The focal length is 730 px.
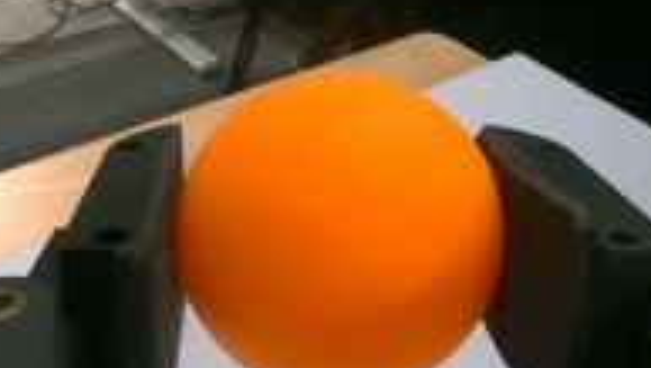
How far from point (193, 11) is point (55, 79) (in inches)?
21.10

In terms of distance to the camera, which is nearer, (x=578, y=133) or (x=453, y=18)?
(x=578, y=133)

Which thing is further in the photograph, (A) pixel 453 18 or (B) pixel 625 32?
(A) pixel 453 18

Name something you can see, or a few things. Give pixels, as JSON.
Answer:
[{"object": "ball", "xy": [338, 234]}]

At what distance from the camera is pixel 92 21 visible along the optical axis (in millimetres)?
2093

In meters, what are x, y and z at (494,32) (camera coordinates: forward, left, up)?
(1.625, -0.358, 0.321)

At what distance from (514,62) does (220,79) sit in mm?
1328

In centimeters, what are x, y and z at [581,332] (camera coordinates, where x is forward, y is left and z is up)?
(8.1, -2.8, -1.7)

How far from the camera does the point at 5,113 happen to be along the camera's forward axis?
1682 millimetres

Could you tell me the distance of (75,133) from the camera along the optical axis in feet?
5.449

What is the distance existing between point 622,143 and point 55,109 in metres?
1.425

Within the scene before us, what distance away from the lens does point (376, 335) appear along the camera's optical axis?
9.1 centimetres

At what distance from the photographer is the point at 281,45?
212.3 centimetres

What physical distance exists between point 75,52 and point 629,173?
66.06 inches

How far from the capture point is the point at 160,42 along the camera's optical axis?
6.612 ft

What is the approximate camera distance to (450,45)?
75.6cm

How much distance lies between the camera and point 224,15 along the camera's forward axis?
2.229 meters
